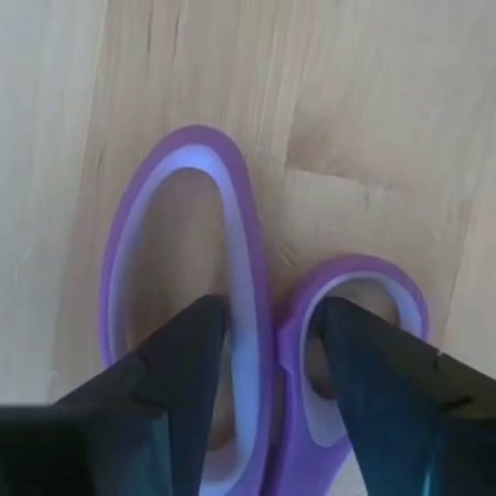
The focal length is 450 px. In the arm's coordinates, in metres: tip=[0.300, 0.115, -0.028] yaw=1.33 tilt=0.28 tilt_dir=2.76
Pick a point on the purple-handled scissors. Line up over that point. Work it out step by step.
Purple-handled scissors: at (312, 449)
Spot straight below the gripper: (274, 324)
Gap right in the picture ≈ 0.007 m
Gap up in the picture ≈ -0.027 m
Picture right, in the arm's axes = (cos(yaw), sin(yaw)) = (cos(1.33), sin(1.33)) = (0.238, 0.971)
Picture up, in the arm's axes = (-sin(yaw), cos(yaw)) = (-0.971, 0.238)
Move = gap right × picture right + gap up × picture up = 0.007 × (0.238, 0.971) + (-0.027) × (-0.971, 0.238) = (0.028, 0.000) m
Target = tip + move = (0.300, 0.115) + (0.028, 0.000) = (0.328, 0.115) m
Distance to move = √(0.028² + 0.000²) = 0.028 m
Lined up to begin with (within 0.02 m)? 0.028 ≥ 0.02, so no
